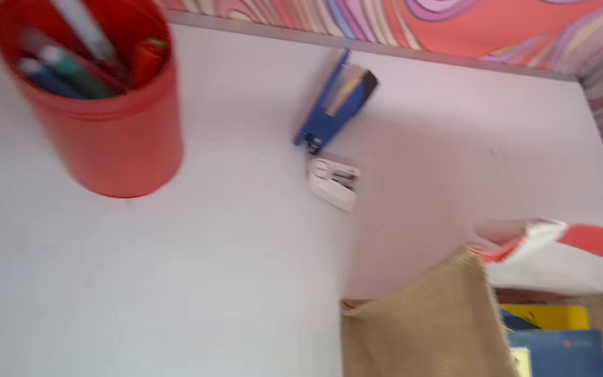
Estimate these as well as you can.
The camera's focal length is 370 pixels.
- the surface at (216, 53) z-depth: 49.2 centimetres
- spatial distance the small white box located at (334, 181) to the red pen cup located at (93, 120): 23.9 centimetres
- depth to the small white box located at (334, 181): 43.7 centimetres
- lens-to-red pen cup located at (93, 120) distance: 28.0 centimetres
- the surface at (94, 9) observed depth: 32.9 centimetres
